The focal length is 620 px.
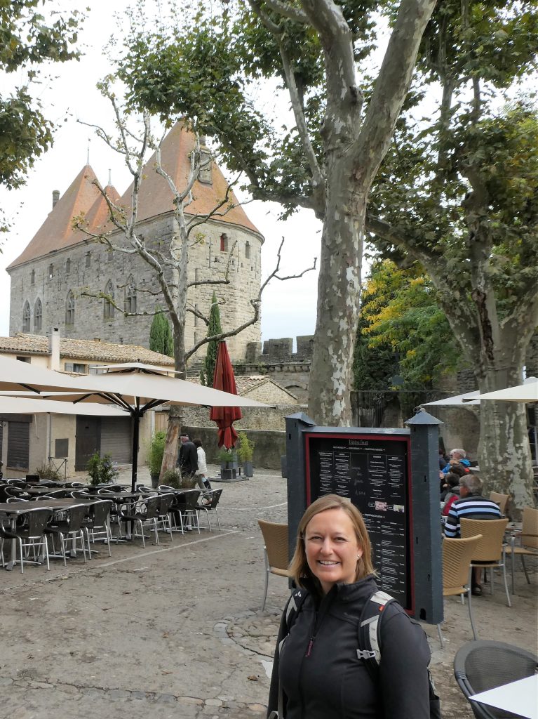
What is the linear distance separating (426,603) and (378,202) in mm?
9129

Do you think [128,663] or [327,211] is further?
[327,211]

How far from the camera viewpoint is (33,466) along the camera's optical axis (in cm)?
2219

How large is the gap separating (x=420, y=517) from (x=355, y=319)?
3.27m

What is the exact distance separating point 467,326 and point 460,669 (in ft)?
30.6

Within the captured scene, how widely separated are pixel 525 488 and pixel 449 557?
225 inches

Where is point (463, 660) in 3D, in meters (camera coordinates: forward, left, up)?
(2.54, -0.79, -1.22)

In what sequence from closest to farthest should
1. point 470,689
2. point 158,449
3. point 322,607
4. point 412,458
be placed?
point 322,607 → point 470,689 → point 412,458 → point 158,449

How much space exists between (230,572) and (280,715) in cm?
574

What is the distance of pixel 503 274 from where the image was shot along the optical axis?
34.5 ft

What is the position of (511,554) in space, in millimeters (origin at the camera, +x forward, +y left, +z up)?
(6930, -2697, -2163)

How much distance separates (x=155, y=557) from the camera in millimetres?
8312

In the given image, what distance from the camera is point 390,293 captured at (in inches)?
1096

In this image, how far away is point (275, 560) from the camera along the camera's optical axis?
5.93 m

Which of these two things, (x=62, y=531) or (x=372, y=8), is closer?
(x=62, y=531)

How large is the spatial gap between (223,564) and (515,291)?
6714 millimetres

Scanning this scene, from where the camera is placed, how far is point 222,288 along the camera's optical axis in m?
42.0

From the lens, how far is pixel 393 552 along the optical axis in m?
4.34

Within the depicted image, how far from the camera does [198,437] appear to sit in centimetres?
2405

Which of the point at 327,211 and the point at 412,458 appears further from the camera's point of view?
the point at 327,211

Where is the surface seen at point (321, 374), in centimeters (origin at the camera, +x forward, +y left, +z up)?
(683, -58, -17)

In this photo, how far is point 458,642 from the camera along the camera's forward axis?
525 cm

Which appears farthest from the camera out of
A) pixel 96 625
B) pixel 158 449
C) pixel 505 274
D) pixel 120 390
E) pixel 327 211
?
pixel 158 449
